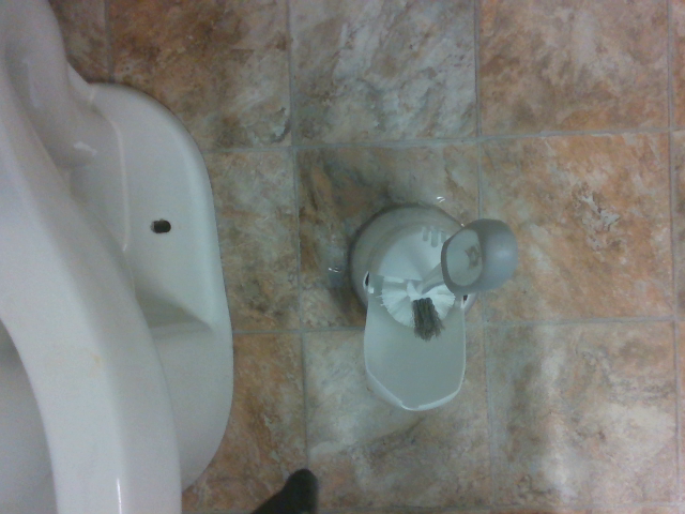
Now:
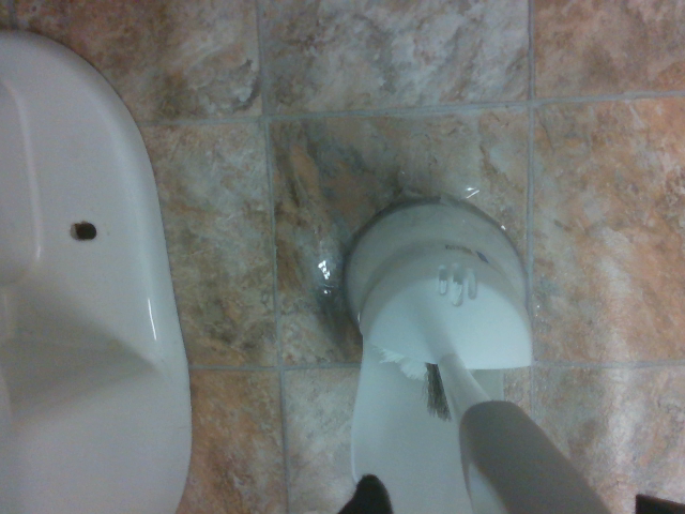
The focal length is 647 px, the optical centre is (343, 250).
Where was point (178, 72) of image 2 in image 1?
[233, 115]
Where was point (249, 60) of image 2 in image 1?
[283, 108]
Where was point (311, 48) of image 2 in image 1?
[327, 100]
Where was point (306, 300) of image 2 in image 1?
[322, 279]
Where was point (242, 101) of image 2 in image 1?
[277, 135]
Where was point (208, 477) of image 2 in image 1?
[244, 418]
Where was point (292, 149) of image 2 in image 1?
[313, 169]
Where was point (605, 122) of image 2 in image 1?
[528, 152]
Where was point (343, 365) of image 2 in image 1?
[348, 328]
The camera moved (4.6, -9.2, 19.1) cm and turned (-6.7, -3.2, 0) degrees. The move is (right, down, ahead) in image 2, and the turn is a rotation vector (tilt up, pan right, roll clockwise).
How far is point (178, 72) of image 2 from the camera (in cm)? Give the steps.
Match in image 1: (233, 115)
Lens distortion: small
Corrected for the turn = (233, 115) rotated by (6.7, 3.2, 0) degrees = (267, 35)
Disparity in x = 267 - 178 = 89 px
Pixels from centre = 267 - 343 = -76 px
Depth = (focal length * move right - pixels from centre * move ahead) / disparity = (647 * 4.6 - (-76) * 19.1) / 89 = (2976.2 - (-1451.6)) / 89 = 4427.8 / 89 = 49.8 cm
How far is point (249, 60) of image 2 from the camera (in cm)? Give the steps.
Match in image 1: (283, 108)
Lens distortion: small
Corrected for the turn = (283, 108) rotated by (6.7, 3.2, 0) degrees = (318, 27)
Disparity in x = 318 - 249 = 69 px
Pixels from centre = 318 - 343 = -25 px
Depth = (focal length * move right - pixels from centre * move ahead) / disparity = (647 * 4.6 - (-25) * 19.1) / 69 = (2976.2 - (-477.5)) / 69 = 3453.7 / 69 = 50.1 cm
